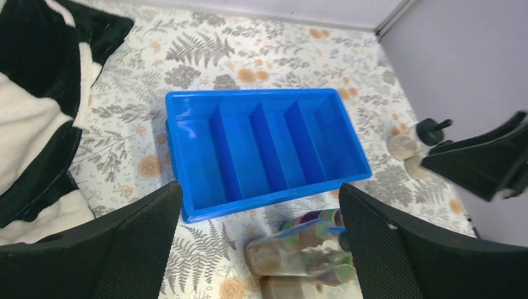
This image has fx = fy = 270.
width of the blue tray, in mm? 201
